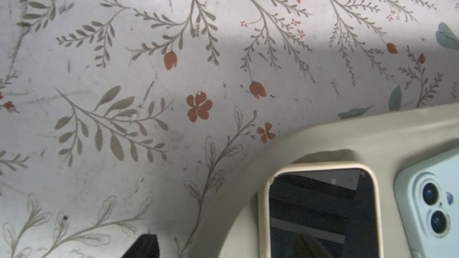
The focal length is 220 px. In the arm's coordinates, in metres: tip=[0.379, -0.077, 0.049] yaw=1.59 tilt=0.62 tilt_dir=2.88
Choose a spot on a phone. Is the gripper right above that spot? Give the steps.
Phone: at (318, 199)
Spot straight below the gripper: (210, 218)
Error right in the image ~ 0.060 m
Error up in the image ~ 0.011 m
Image right, in the arm's axes = (cos(yaw), sin(yaw)) = (cos(1.59), sin(1.59)) = (-0.019, 1.000)
Image up, in the arm's axes = (-sin(yaw), cos(yaw)) = (-1.000, -0.019)
Move = error right * image right + error up * image up = 0.060 * (-0.019, 1.000) + 0.011 * (-1.000, -0.019) = (-0.012, 0.060) m
New position = tip + move = (0.379, -0.077) + (-0.012, 0.060) = (0.367, -0.017) m
Length of the move = sqrt((-0.012)**2 + 0.060**2) = 0.061 m
Lined up (within 0.02 m)? 0.061 >= 0.02, so no
